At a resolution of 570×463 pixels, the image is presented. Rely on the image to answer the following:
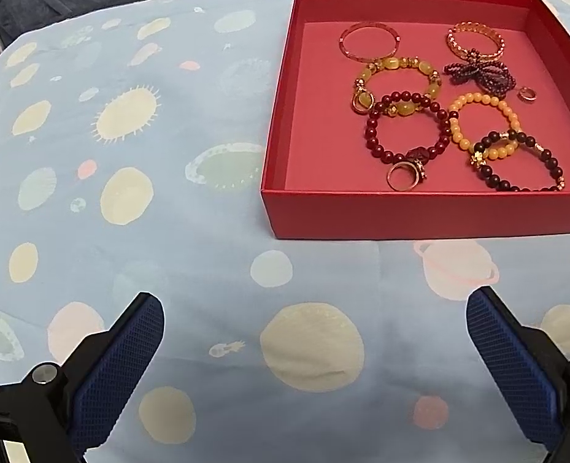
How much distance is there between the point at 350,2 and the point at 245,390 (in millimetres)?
331

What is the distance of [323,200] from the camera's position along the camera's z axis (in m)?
0.181

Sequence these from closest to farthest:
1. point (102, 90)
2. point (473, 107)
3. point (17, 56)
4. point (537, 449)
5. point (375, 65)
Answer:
point (537, 449) < point (473, 107) < point (375, 65) < point (102, 90) < point (17, 56)

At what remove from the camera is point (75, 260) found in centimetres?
23.7

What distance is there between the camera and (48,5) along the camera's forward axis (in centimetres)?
76.0

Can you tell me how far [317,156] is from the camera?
25.0 cm

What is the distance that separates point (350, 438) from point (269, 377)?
0.171 feet

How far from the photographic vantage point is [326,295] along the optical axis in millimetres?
205

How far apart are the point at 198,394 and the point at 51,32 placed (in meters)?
0.540

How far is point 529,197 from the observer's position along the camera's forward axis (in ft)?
0.534

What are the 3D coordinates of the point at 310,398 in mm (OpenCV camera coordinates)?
(12, 86, 180)

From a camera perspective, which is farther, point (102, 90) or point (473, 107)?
point (102, 90)

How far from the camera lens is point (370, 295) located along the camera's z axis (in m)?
0.201

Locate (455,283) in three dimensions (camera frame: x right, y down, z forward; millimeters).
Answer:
(95, 31, 196)

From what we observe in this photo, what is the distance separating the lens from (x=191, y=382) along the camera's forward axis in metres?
0.191

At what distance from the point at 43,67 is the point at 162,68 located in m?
0.205

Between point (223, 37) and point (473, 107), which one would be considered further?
point (223, 37)

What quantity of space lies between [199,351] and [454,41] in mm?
317

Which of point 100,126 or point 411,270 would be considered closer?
point 411,270

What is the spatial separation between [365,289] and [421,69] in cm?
19.2

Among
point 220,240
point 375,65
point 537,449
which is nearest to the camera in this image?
point 537,449

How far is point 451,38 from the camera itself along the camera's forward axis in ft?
0.928

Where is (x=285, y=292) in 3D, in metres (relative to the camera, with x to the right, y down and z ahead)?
(0.000, 0.034, 0.209)
